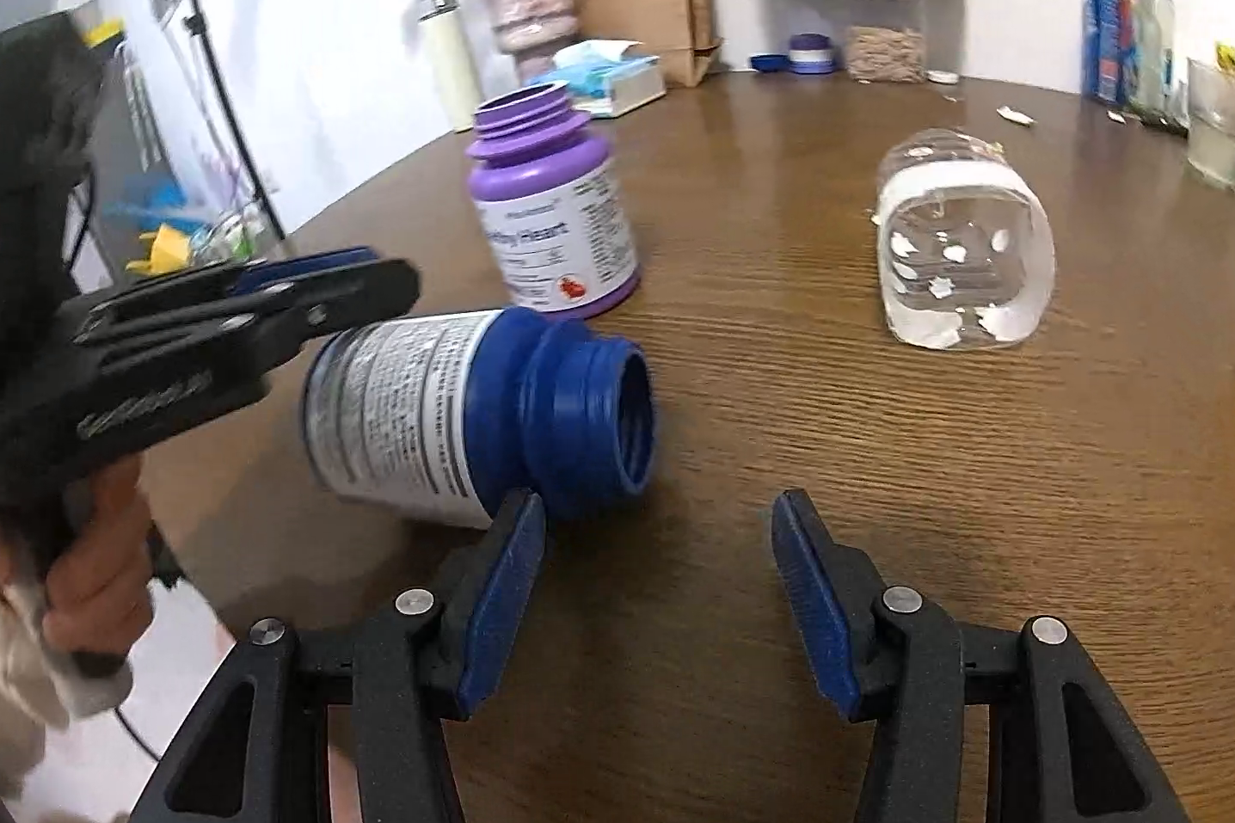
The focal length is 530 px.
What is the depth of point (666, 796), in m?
0.09
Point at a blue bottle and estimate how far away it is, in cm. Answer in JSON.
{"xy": [425, 414], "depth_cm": 11.8}
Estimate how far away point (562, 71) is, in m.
0.56
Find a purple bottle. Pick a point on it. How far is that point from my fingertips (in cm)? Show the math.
Where the fingertips would meet: pixel (662, 506), depth ≈ 12.9 cm
Purple bottle: pixel (544, 189), depth ≈ 19.6 cm
Forward = object depth − fingertip depth = 19.6 − 12.9 = 6.7 cm
Right of the fingertips ≈ -4.5 cm
Down from the fingertips ≈ -10.4 cm
Distance = √(forward² + right² + down²) = √(6.7² + (-4.5)² + (-10.4)²) = 13.2 cm
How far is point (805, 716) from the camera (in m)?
0.10
